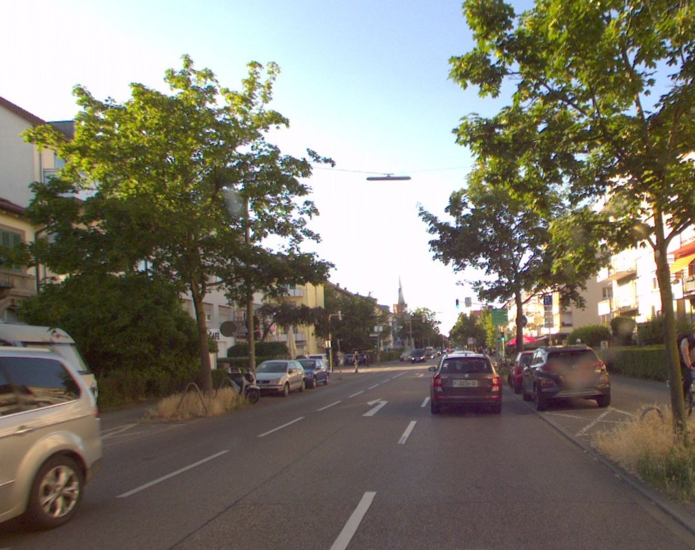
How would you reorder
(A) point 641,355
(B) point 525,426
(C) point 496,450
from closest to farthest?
(C) point 496,450 < (B) point 525,426 < (A) point 641,355

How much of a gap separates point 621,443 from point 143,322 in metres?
18.1

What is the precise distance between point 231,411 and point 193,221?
6395 mm

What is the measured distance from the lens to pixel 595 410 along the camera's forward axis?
38.1ft

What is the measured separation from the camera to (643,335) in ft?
103

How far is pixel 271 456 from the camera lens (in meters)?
8.21

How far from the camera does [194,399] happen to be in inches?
671

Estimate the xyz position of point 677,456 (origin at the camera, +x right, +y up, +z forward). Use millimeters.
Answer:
(3533, -1895, 5097)

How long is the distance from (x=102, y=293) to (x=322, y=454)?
29.8ft

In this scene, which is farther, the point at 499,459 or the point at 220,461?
the point at 220,461

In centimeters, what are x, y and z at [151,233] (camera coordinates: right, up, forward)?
(-415, 82, 1317)

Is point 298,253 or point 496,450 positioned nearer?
point 496,450

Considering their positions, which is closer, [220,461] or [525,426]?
[220,461]

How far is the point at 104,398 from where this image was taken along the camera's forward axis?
654 cm

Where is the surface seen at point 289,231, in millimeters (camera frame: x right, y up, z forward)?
(-1671, 1304, 18354)

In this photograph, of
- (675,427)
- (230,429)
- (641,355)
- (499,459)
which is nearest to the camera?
(675,427)

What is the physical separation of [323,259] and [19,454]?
50.2 ft

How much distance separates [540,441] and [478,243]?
1408 cm

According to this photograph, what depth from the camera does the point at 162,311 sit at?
22453mm

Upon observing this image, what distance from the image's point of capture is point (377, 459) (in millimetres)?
7352

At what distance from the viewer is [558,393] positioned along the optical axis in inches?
471

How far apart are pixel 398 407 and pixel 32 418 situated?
998 centimetres

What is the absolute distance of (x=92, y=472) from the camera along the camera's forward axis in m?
6.02
